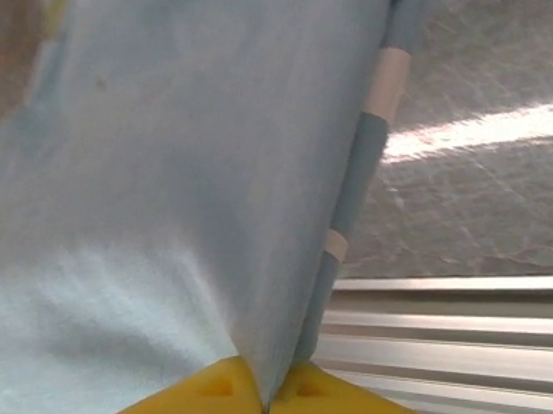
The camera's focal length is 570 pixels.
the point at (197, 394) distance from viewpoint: 7.9 centimetres.
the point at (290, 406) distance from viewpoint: 7.6 centimetres.
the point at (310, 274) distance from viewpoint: 9.8 centimetres.
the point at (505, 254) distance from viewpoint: 25.0 centimetres.
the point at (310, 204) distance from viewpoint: 10.5 centimetres.
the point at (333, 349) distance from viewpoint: 35.2 centimetres.
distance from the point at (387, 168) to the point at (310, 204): 16.2 centimetres.
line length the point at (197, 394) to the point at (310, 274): 2.9 centimetres.
